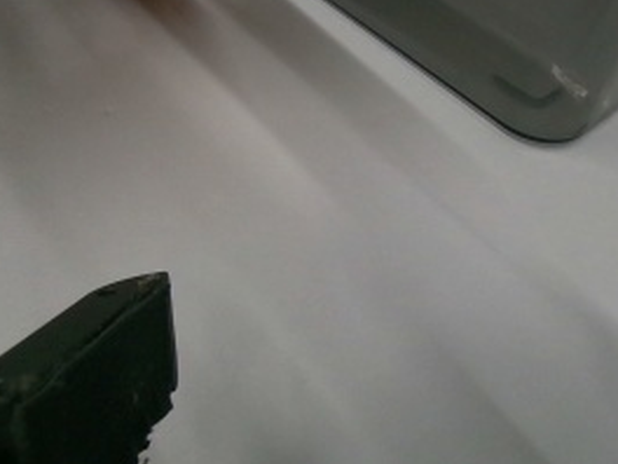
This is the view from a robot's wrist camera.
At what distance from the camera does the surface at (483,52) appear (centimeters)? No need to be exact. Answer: About 20 cm
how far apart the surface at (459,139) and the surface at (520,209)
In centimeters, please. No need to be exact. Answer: About 3 cm
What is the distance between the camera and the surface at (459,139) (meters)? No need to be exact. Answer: About 0.17 m
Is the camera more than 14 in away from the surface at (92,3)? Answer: Nope
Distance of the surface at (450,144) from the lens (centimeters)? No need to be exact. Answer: About 17 cm
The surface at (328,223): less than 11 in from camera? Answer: Yep
